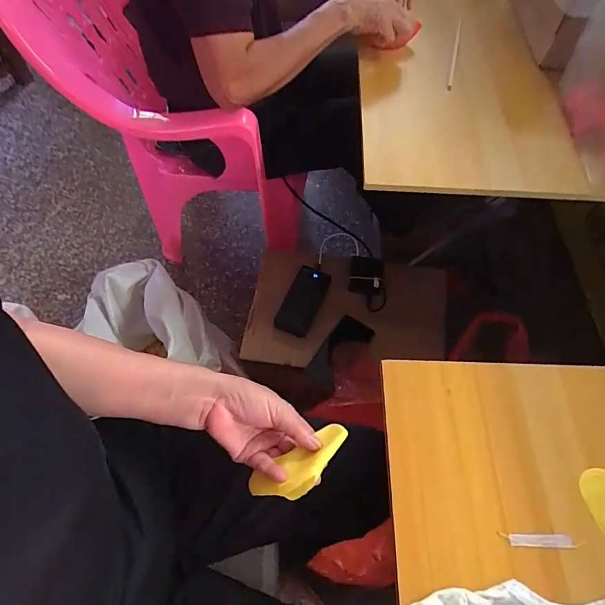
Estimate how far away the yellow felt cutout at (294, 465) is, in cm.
38.6
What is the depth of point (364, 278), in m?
0.870
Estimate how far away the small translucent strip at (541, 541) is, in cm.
39.2
